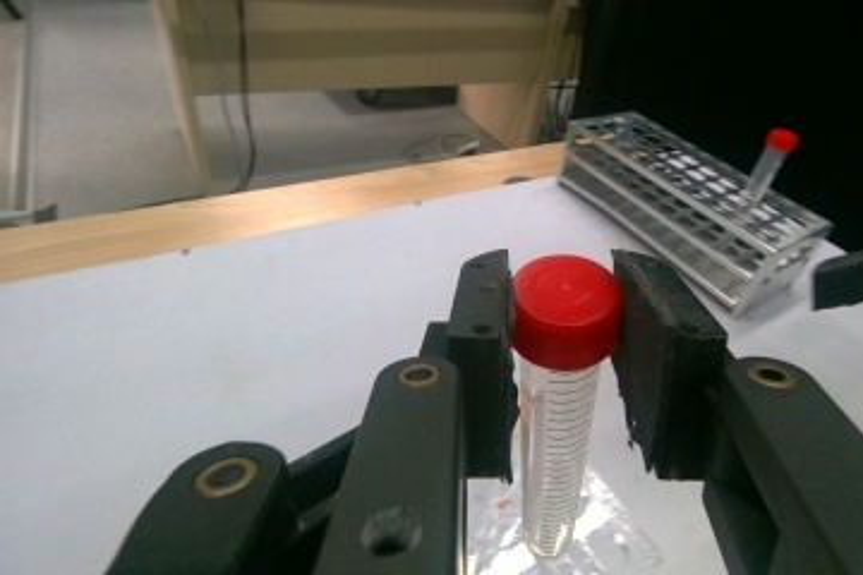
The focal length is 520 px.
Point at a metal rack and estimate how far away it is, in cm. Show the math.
Position in the image: (696, 209)
Opposite edges: (570, 148), (795, 275)
Size in pixels = √((795 - 570)² + (275 - 148)²) = 258 px
Physical size ≈ 24.8 cm
Depth = focal length × physical size / size in pixels = 520 × 24.8 / 258 = 50.0 cm
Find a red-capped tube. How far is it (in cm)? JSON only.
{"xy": [564, 360], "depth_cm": 9.6}
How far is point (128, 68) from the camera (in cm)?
222.9
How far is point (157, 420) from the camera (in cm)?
28.7
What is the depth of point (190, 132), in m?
1.487
